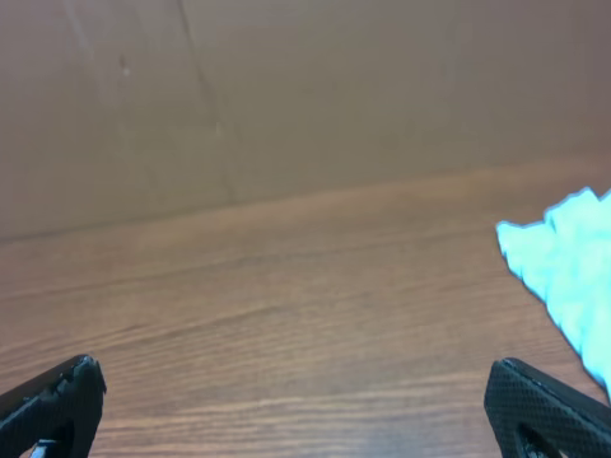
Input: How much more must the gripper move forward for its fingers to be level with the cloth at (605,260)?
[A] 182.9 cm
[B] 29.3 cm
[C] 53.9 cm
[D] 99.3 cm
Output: B
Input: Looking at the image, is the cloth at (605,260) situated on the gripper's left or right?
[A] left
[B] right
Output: B
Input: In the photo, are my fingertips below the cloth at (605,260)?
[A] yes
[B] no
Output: A
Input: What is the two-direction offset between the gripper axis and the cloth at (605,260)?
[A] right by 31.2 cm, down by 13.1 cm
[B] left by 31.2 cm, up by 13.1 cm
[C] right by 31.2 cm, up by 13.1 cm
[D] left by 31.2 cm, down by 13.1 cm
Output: A
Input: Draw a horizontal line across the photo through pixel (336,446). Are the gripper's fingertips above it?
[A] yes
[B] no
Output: A
